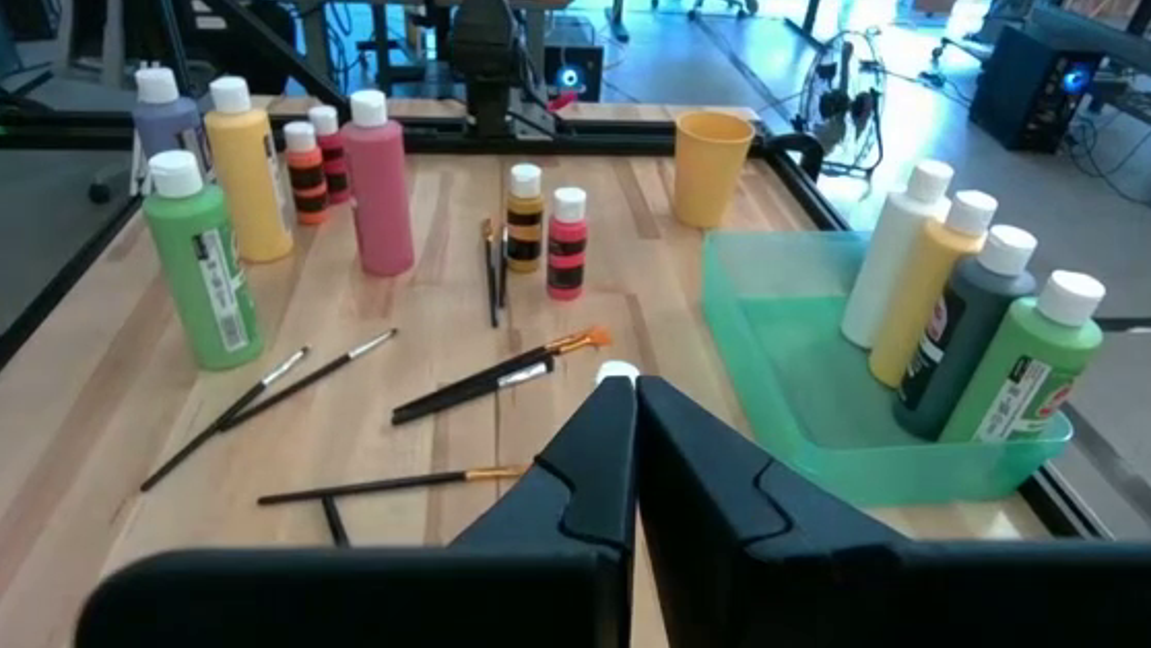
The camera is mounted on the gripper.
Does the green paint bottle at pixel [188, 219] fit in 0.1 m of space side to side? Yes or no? Yes
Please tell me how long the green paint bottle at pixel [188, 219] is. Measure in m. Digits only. 0.163
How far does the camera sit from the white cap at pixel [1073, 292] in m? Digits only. 0.369
